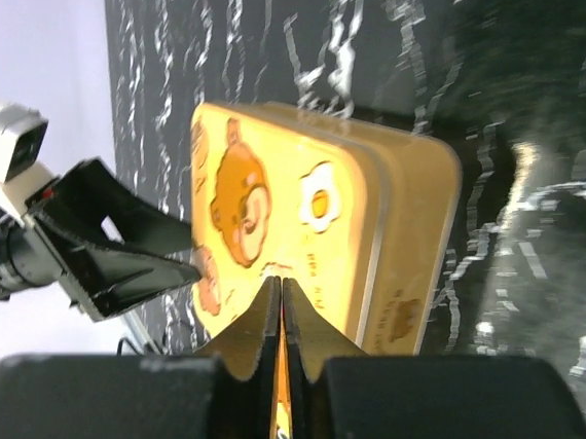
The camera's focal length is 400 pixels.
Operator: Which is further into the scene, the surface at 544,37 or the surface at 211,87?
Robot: The surface at 211,87
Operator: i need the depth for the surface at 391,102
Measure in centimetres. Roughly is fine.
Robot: 22 cm
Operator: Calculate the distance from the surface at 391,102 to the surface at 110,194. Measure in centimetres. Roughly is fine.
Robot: 23 cm
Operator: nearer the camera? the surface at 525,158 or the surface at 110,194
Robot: The surface at 525,158
